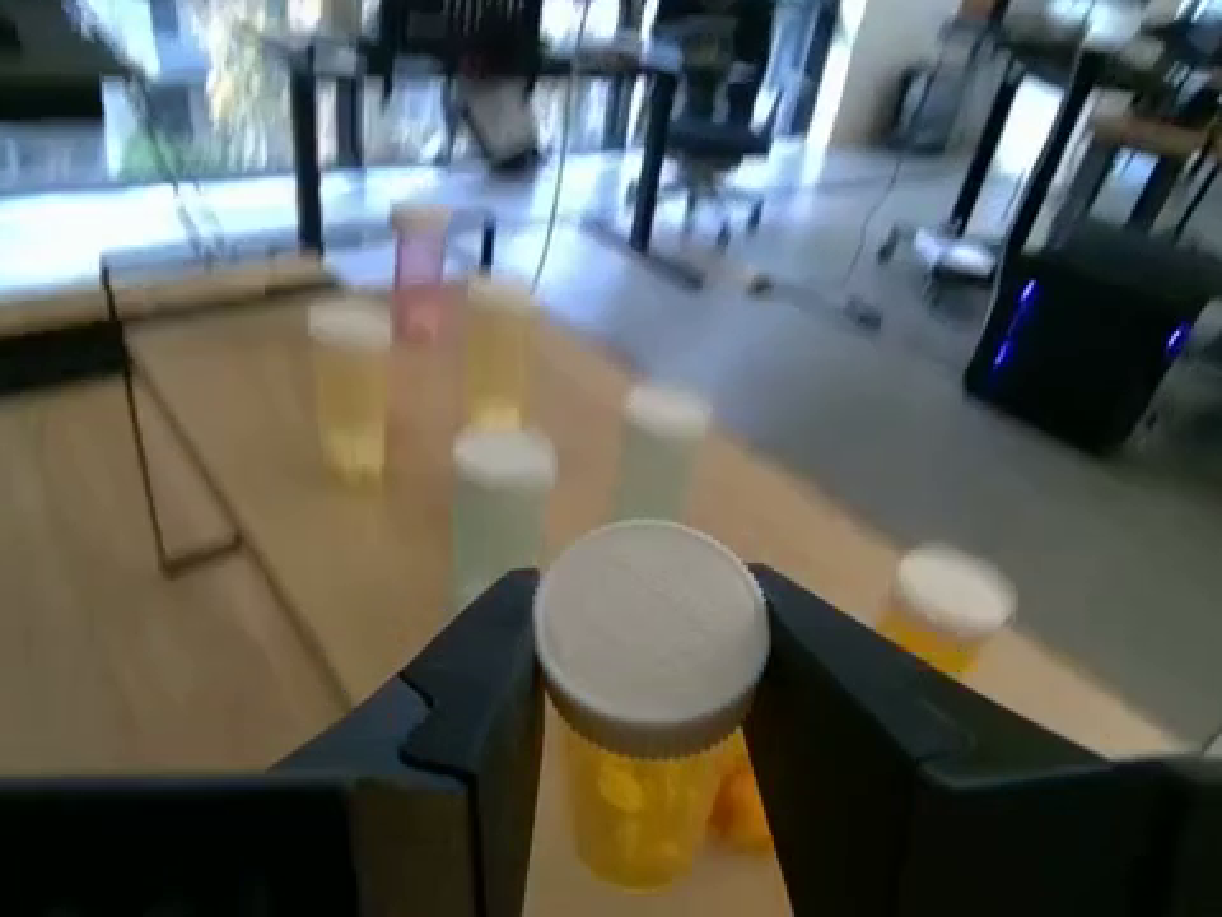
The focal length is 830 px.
[request] In a horizontally flipped copy of this photo, which side of the white cap at [647, 599] would the pink bottle at [423, 296] be on: right or left?
[reply] right
[request] Suppose the white cap at [647, 599] stays put and the pink bottle at [423, 296] is blown toward it. Would the pink bottle at [423, 296] drift to the right in the photo?
[reply] yes
[request] With view-space z negative in front of the camera, would the pink bottle at [423, 296] or the white cap at [647, 599] have a z of smaller magnitude? Answer the white cap at [647, 599] or the pink bottle at [423, 296].
[reply] the white cap
